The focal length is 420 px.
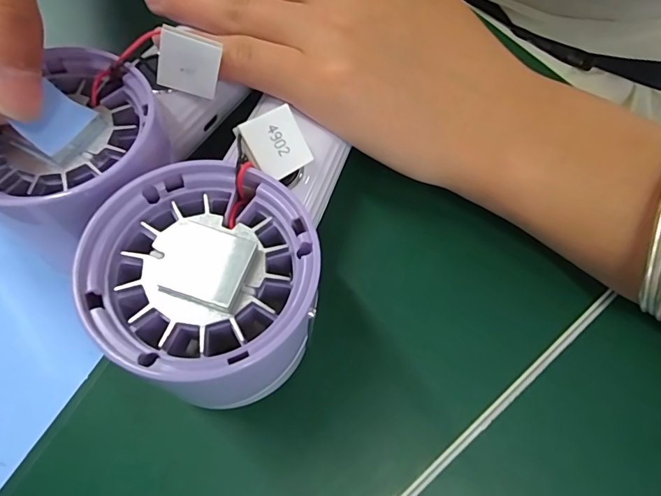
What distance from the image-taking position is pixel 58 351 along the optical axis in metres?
0.17

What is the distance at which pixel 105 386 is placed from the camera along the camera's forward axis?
16.2cm

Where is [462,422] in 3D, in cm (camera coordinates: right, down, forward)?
(5.0, 6.5, 15.7)

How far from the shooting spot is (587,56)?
27.8 cm

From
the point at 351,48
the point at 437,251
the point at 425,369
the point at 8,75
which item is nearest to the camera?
the point at 8,75

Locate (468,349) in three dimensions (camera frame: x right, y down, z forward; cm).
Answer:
(5.6, 4.1, 17.1)

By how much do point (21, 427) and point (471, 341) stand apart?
6.91 inches

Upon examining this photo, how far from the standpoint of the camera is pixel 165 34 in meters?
0.14

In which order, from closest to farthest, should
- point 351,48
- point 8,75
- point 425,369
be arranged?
point 8,75 → point 351,48 → point 425,369

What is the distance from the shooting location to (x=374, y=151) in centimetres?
15.8

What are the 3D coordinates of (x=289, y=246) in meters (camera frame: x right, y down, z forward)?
(-0.012, -0.001, 0.125)

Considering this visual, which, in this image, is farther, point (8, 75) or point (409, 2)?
point (409, 2)

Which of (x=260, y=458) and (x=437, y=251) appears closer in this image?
(x=260, y=458)

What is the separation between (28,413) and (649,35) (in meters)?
0.38

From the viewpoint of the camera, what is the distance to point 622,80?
11.47 inches

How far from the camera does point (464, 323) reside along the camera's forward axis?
17.6 cm

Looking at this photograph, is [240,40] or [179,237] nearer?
[179,237]

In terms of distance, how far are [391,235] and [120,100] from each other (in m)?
0.12

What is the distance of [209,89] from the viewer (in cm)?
15.6

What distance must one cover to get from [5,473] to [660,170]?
24.7 centimetres

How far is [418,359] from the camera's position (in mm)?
172

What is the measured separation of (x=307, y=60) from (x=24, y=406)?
0.541 feet
